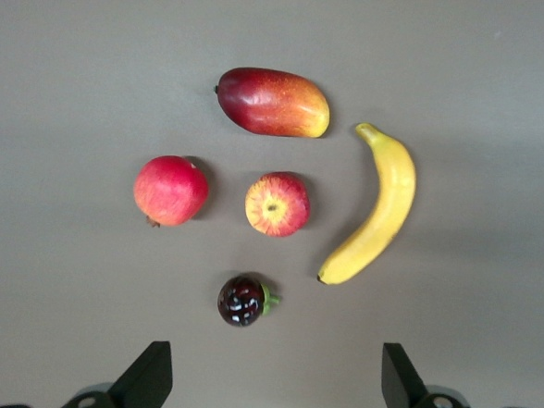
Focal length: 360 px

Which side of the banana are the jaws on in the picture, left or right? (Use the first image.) Left
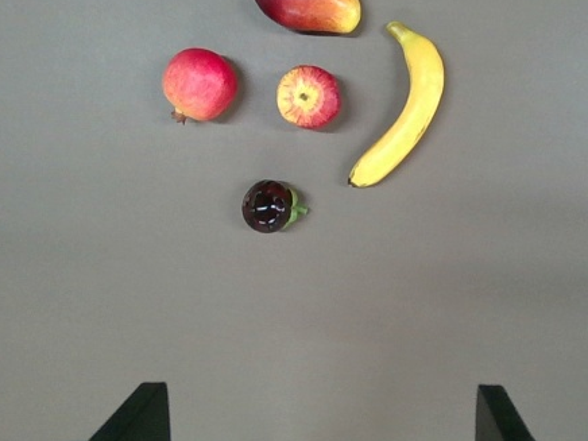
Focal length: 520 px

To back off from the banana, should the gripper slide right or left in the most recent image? Left
